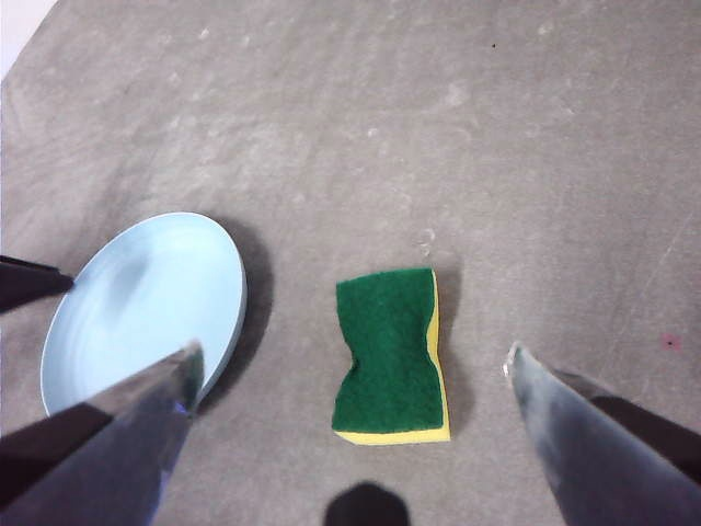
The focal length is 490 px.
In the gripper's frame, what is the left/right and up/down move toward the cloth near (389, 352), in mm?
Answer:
It's 18 millimeters right and 84 millimeters down in the gripper's frame.
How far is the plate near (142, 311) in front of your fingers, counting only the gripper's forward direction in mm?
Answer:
I'd say 268 millimeters.
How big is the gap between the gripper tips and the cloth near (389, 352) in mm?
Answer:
Around 163 millimeters, I'd say.
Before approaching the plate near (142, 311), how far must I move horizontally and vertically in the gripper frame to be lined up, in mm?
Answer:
The in-plane displacement from the gripper axis to the plate near (142, 311) amounts to 185 millimeters left and 122 millimeters down.
